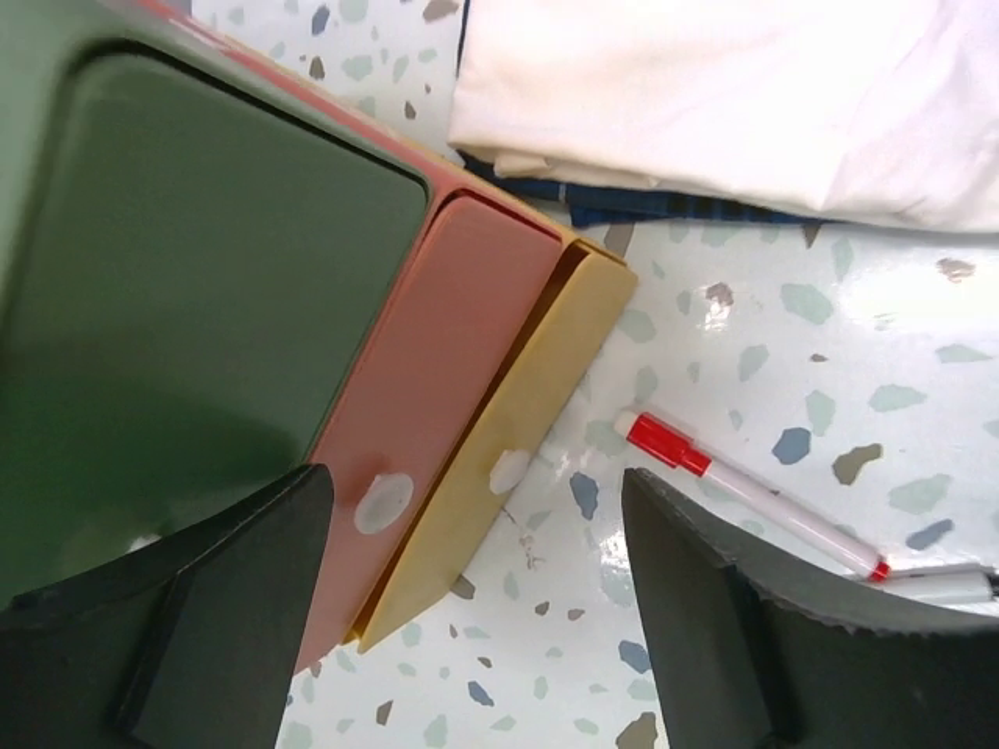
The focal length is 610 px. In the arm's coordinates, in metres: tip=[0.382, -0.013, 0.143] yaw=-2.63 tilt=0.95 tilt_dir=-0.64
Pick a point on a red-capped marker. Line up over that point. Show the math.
Red-capped marker: at (750, 492)
Spot straight below the gripper: (627, 437)
Offset right in the picture ~ 0.048 m
Offset up in the picture ~ -0.019 m
Picture right, in the arm's axes = (cos(yaw), sin(yaw)) = (cos(-2.63), sin(-2.63)) = (-0.872, -0.490)
Picture up, in the arm's axes = (-sin(yaw), cos(yaw)) = (0.490, -0.872)
Move = offset right * picture right + offset up * picture up = 0.048 * (-0.872, -0.490) + (-0.019) * (0.490, -0.872) = (-0.051, -0.007) m
New position = tip + move = (0.382, -0.013) + (-0.051, -0.007) = (0.331, -0.020) m
Length of the move = sqrt((-0.051)**2 + (-0.007)**2) = 0.051 m
Lined up already (within 0.02 m)? 0.051 >= 0.02, so no
